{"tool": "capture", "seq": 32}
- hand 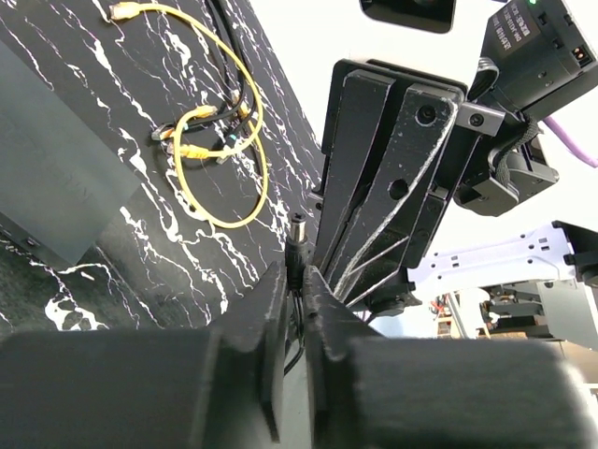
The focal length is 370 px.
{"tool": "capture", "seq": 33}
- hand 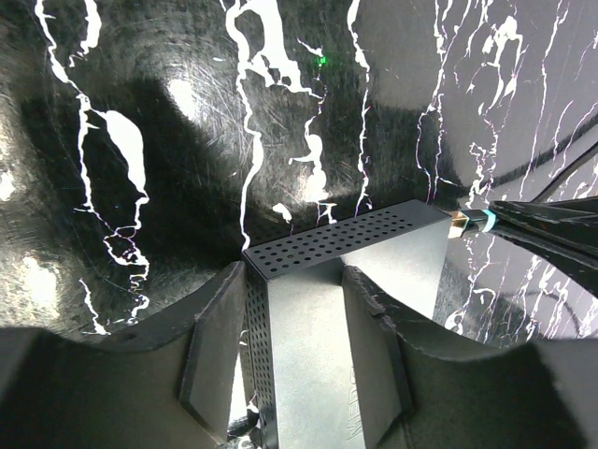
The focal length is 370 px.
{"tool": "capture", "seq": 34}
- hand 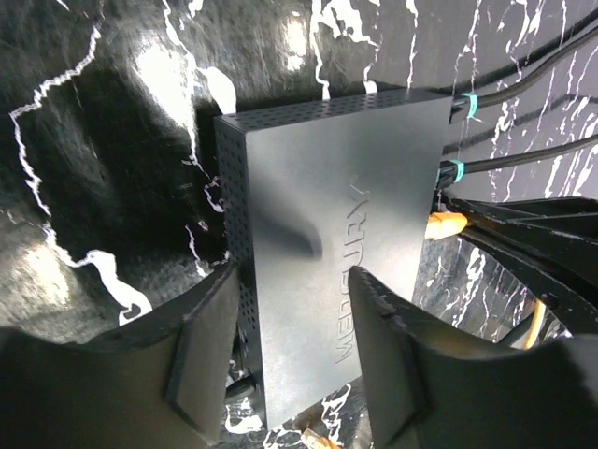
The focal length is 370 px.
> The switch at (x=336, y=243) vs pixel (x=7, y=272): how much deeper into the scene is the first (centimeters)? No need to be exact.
~4 centimetres.
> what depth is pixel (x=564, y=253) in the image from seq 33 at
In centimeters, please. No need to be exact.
~17 centimetres.
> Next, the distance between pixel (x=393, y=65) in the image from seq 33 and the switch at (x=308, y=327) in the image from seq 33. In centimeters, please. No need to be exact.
~12 centimetres.
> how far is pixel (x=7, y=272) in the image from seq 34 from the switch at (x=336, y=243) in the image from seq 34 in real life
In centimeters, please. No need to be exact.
~11 centimetres.
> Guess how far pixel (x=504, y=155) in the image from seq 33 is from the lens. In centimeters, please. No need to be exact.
~22 centimetres.
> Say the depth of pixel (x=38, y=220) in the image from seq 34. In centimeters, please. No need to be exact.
~11 centimetres.
